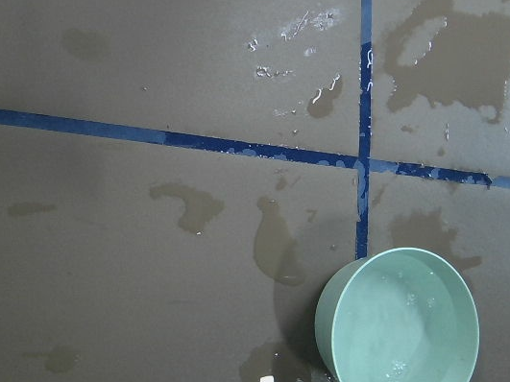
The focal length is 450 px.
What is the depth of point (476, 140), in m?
0.391
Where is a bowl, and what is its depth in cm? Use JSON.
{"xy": [396, 324], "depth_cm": 34.2}
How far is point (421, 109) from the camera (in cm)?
37.8
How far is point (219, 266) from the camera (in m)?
0.317
